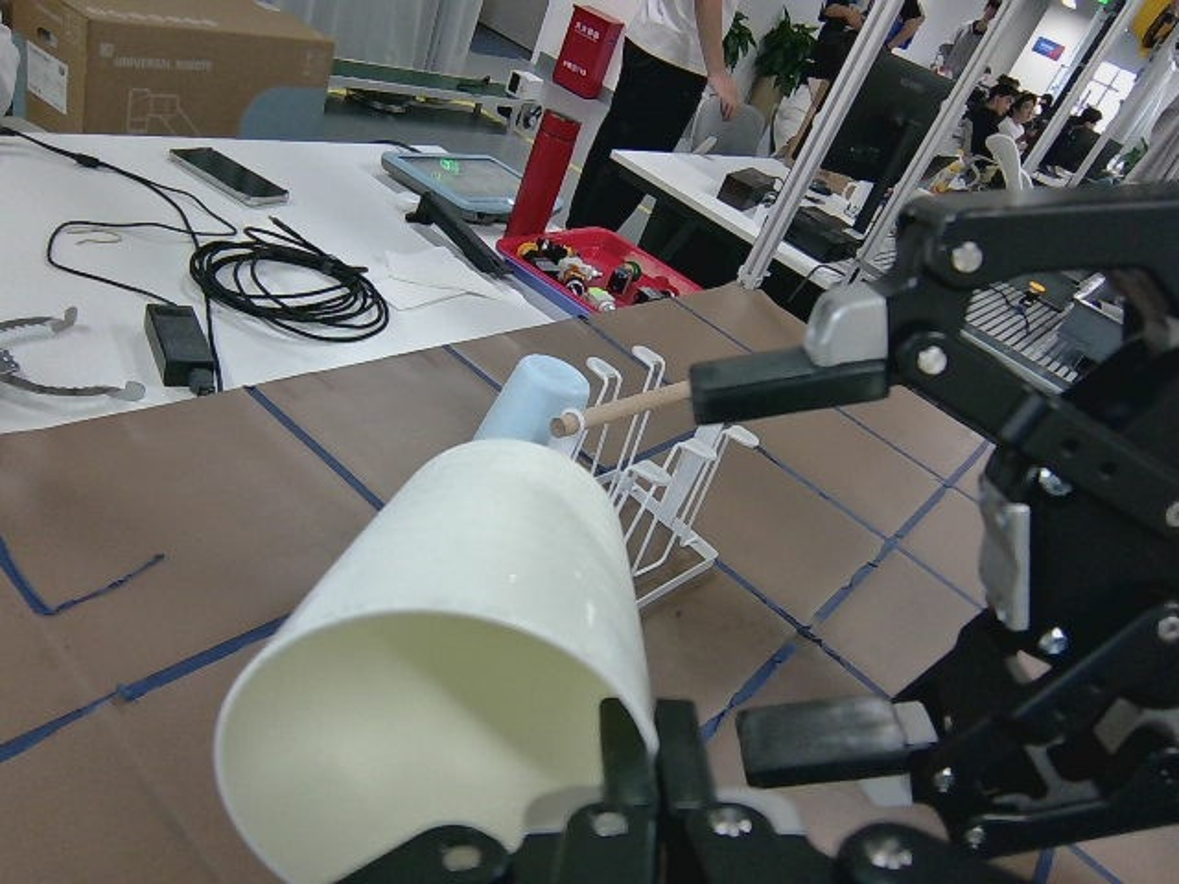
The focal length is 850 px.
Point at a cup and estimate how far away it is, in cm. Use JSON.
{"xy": [428, 691], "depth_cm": 19.7}
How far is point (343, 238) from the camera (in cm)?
122.4
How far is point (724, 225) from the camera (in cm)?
204.8
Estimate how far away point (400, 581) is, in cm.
14.5
